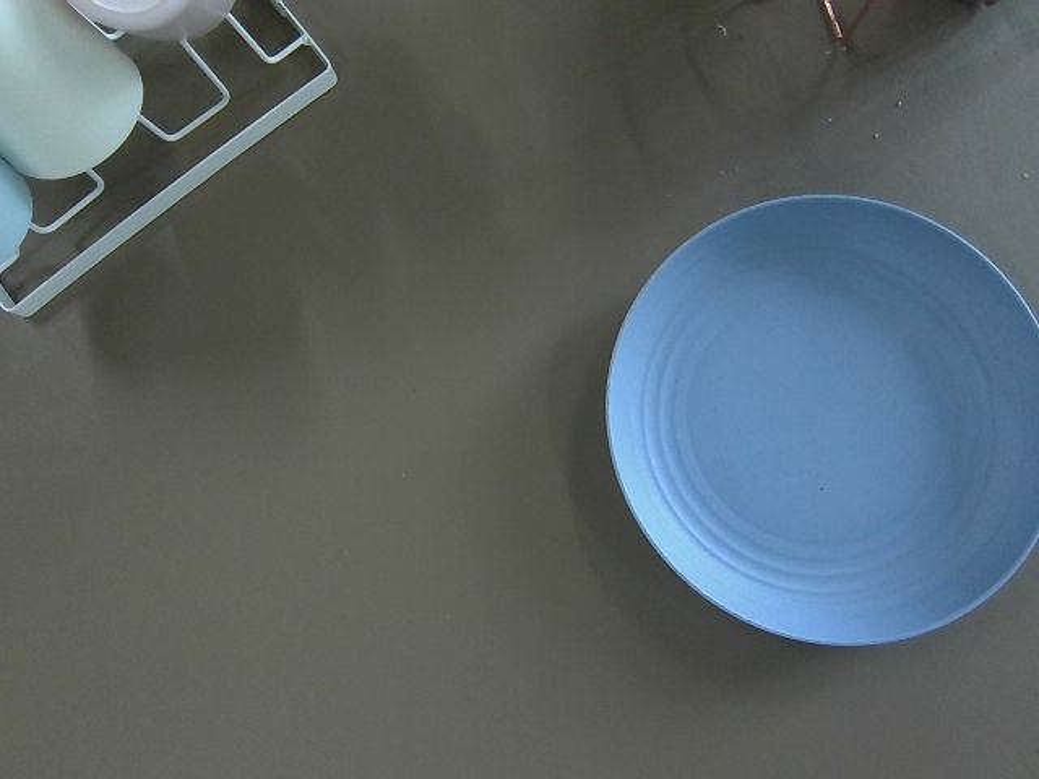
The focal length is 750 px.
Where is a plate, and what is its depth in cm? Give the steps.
Pixel: (823, 385)
Opposite edges: (823, 195), (823, 643)
Size in pixels = 643 − 195 = 448 px
Actual size ≈ 22.4 cm
Distance = focal length × actual size / size in pixels = 750 × 22.4 / 448 = 37.5 cm
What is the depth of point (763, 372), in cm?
40.4
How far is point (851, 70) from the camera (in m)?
0.429
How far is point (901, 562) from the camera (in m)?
0.379
